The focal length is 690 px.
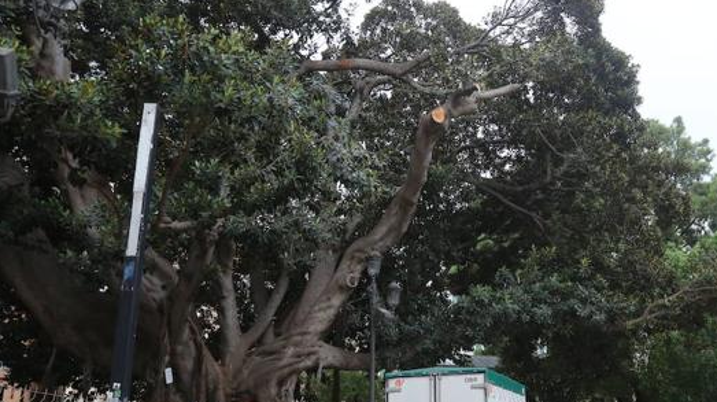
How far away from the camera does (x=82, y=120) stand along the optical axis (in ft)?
38.2

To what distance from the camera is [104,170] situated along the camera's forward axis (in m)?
15.2

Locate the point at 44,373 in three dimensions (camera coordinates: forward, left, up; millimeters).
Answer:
(22955, 9516, -5360)

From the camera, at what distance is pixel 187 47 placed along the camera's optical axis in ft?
37.3

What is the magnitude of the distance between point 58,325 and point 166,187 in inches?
241

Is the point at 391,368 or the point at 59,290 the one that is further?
the point at 391,368

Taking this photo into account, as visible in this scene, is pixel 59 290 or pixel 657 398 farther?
pixel 657 398

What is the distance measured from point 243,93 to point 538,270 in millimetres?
12604

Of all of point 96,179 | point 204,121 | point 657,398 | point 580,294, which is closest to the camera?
point 204,121

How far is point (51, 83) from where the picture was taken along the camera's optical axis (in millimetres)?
11437

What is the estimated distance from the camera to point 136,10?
51.3ft

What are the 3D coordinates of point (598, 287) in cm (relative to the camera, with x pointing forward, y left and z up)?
(2039, -741, -267)

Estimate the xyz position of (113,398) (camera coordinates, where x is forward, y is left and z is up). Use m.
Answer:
(6.34, 2.08, -1.72)

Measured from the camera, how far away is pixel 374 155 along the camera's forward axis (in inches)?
653

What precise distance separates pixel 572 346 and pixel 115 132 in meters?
16.4

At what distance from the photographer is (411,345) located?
67.4 ft

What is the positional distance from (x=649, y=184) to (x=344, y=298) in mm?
10568

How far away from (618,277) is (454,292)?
591 cm

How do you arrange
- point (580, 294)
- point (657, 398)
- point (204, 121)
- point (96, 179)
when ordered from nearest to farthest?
1. point (204, 121)
2. point (96, 179)
3. point (580, 294)
4. point (657, 398)

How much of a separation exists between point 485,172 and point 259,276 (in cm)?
856

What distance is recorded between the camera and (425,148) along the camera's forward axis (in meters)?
16.4

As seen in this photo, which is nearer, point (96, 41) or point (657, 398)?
point (96, 41)

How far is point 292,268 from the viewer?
1889 centimetres
